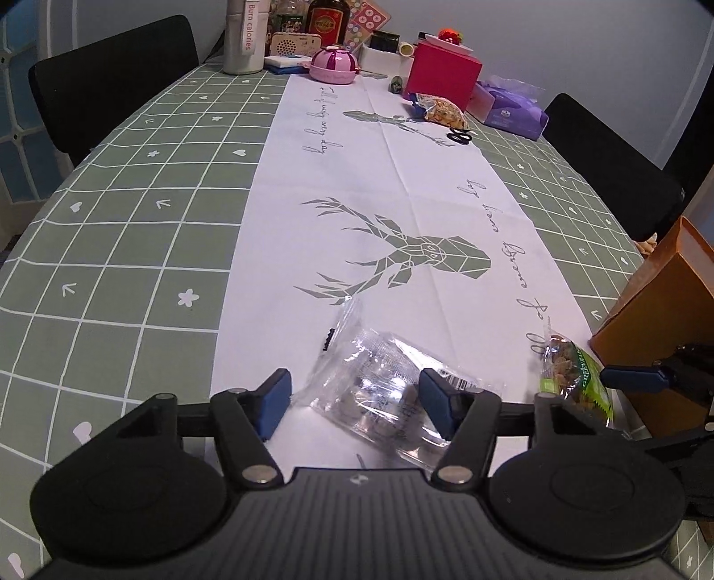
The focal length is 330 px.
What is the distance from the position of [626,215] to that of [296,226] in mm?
658

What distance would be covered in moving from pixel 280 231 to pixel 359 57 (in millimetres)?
669

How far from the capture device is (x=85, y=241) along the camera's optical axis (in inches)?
7.64

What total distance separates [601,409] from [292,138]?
0.39 m

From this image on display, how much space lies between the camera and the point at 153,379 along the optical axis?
15.0 cm

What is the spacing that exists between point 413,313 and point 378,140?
0.26m

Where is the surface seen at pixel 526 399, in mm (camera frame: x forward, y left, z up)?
(190, -110, -66)

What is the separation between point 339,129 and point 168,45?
0.46 meters

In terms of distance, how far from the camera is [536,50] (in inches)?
24.59

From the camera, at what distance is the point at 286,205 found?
0.26 m

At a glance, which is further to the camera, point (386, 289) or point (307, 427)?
point (386, 289)

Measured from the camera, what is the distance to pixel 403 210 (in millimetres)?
286

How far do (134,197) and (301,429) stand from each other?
0.24 meters

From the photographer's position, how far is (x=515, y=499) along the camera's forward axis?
1.88 inches

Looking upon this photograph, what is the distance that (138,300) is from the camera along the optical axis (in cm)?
17.7

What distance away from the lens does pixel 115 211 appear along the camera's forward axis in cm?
21.9

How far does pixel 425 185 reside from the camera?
0.33m

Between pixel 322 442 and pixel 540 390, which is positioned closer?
pixel 322 442

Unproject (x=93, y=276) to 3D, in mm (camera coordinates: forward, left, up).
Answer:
(178, 186, 15)

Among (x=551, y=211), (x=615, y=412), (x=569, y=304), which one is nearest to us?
(x=615, y=412)

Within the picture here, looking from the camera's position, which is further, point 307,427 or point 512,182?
point 512,182

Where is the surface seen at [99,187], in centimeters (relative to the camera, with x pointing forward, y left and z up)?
(23.5, 24.9, 10.7)

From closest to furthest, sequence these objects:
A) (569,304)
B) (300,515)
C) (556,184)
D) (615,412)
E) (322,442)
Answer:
(300,515) → (322,442) → (615,412) → (569,304) → (556,184)
